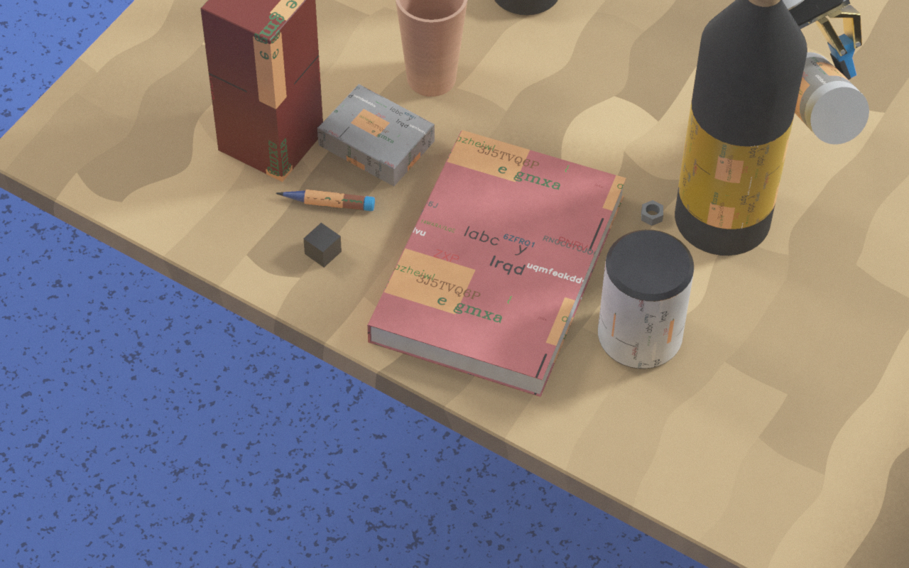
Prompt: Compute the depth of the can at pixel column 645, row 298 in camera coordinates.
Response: 1.79 metres or so.

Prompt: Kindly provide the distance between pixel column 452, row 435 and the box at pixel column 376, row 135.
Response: roughly 0.70 metres

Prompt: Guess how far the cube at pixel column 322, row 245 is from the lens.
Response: Its depth is about 1.92 metres.

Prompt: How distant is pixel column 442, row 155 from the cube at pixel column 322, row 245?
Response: ~0.16 metres

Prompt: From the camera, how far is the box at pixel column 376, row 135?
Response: 1.99 metres, roughly.

